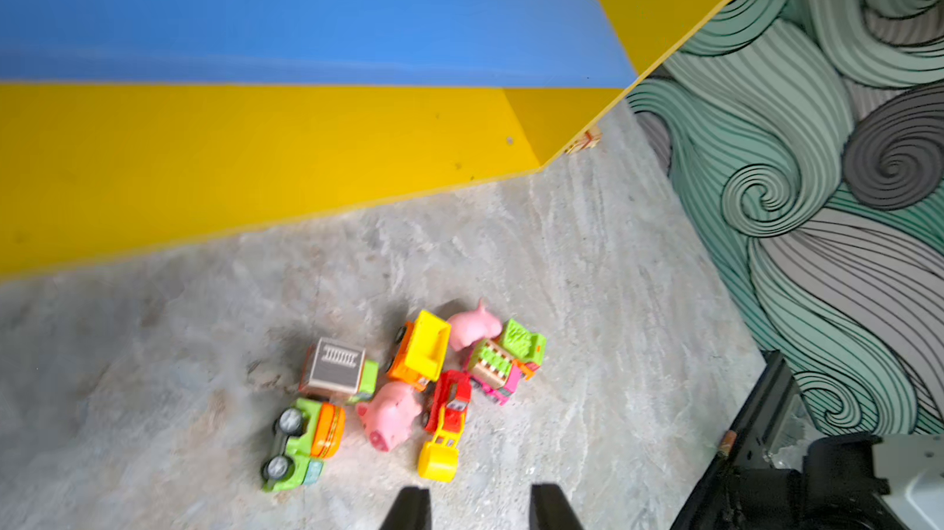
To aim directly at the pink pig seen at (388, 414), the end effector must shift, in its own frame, down.
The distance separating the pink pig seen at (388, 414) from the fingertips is 16 cm.
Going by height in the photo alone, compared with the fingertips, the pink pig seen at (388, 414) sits higher.
